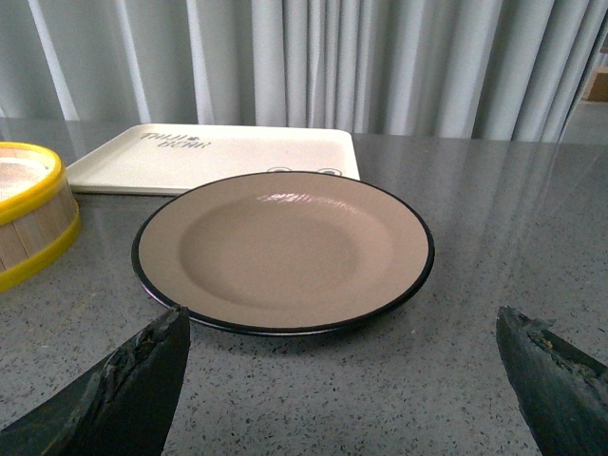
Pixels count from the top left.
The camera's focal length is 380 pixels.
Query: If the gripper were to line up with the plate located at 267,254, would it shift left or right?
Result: Left.
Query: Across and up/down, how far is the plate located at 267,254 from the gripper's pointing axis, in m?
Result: Left: 0.040m, down: 0.108m.
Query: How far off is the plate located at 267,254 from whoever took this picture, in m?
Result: 0.324m.
